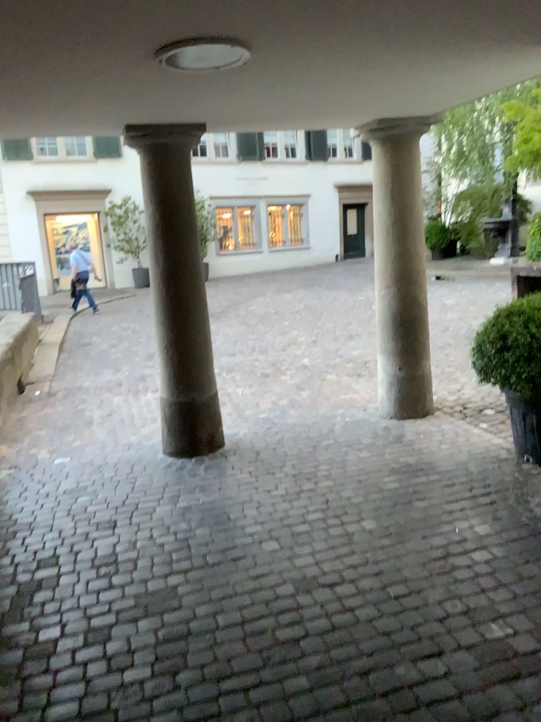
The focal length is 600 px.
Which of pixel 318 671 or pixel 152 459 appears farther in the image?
pixel 152 459

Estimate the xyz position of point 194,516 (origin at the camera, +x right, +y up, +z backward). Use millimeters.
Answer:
(-411, -894, -3291)

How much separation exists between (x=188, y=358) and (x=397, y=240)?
5.76 ft

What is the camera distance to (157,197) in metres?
3.88

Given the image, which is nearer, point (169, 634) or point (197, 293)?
point (169, 634)

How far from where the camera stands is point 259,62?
2.38m

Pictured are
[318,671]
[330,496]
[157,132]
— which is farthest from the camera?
[157,132]

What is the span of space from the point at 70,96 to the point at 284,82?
96cm

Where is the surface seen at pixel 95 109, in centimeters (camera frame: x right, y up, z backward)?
(-86, 121, -299)

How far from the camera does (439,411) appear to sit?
15.8ft

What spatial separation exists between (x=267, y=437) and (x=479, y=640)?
2584 millimetres

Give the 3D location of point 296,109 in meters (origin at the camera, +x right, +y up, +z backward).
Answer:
(0.15, 1.33, -3.28)

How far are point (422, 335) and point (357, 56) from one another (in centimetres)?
255

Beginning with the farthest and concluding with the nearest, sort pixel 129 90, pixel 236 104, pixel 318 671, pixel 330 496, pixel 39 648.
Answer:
pixel 330 496 > pixel 236 104 > pixel 129 90 > pixel 39 648 > pixel 318 671

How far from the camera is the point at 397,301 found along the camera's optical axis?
4492 millimetres

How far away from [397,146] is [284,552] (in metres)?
2.90

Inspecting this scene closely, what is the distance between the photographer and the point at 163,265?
398cm

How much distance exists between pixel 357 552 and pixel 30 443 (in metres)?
3.14

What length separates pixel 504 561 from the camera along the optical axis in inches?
103

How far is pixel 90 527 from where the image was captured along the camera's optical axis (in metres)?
3.27

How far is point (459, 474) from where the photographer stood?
3570 millimetres

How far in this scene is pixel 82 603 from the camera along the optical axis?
255 cm
